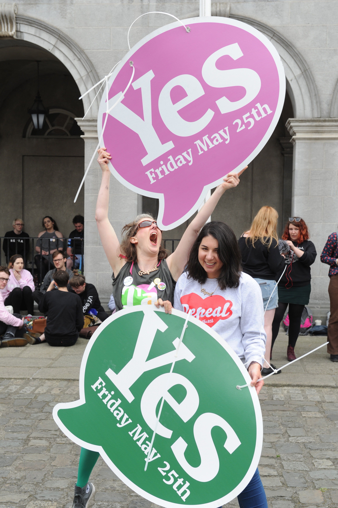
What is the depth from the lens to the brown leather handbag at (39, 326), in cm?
794.9
